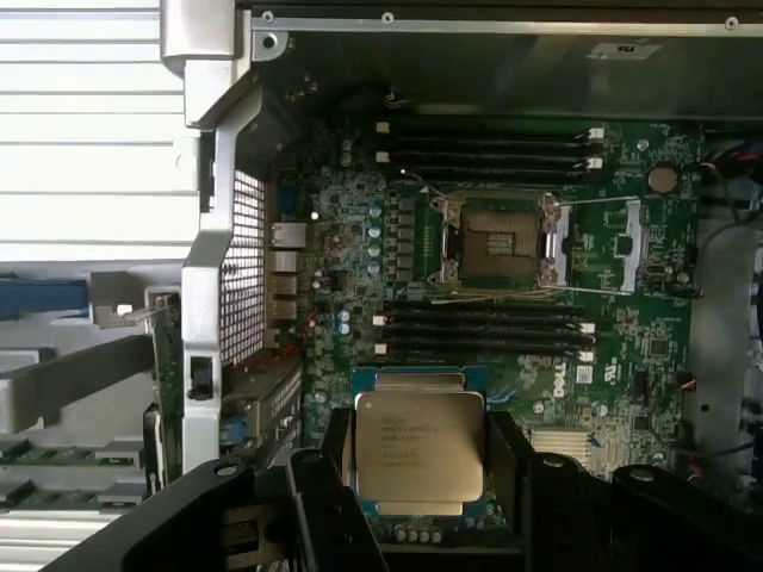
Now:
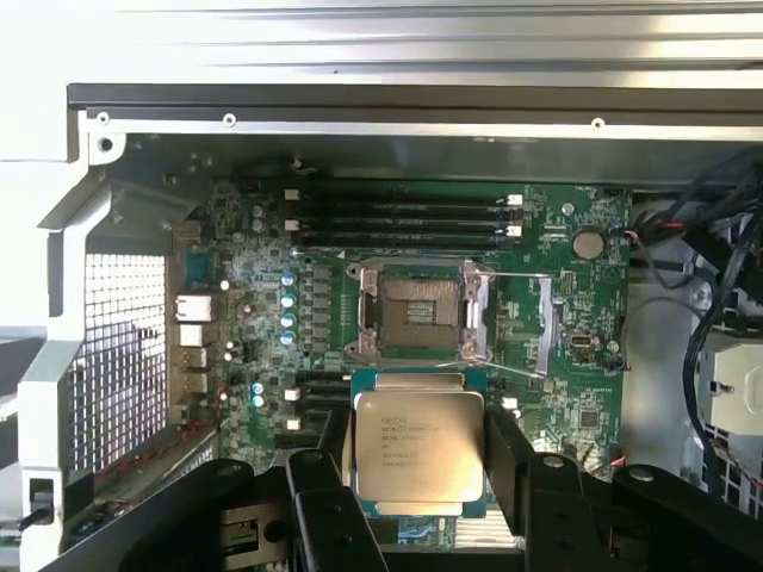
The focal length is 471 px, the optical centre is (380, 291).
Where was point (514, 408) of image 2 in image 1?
[591, 333]
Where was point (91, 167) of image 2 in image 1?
[252, 64]
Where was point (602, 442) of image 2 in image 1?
[670, 369]
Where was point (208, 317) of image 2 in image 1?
[302, 244]
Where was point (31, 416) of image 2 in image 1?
[193, 300]
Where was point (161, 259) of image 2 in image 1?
[262, 185]
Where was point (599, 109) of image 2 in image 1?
[731, 8]
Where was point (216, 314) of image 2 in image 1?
[307, 242]
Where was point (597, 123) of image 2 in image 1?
[731, 22]
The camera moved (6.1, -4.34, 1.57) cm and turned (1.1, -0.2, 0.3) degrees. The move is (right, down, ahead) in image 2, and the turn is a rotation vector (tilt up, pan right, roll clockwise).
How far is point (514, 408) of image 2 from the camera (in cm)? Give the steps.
In image 1: (591, 333)
Lens distortion: small
Without the rotation = (591, 333) rotated by (-1.1, 0.2, -0.3) degrees = (594, 341)
Parallax in x = 594 − 514 = 80 px
Pixels from centre = 594 − 380 = 214 px
Depth = (focal length × move right − pixels from centre × move ahead) / parallax = (471 × 6.1 − 214 × 1.57) / 80 = (2873.1 − 335.98) / 80 = 2537.12 / 80 = 31.7 cm
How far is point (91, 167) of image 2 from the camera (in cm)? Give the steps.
In image 1: (252, 64)
Lens distortion: small
Without the rotation = (252, 64) rotated by (-1.1, 0.2, -0.3) degrees = (254, 76)
Parallax in x = 254 − 91 = 163 px
Pixels from centre = 254 − 380 = -126 px
Depth = (focal length × move right − pixels from centre × move ahead) / parallax = (471 × 6.1 − (-126) × 1.57) / 163 = (2873.1 − (-197.82)) / 163 = 3070.92 / 163 = 18.8 cm
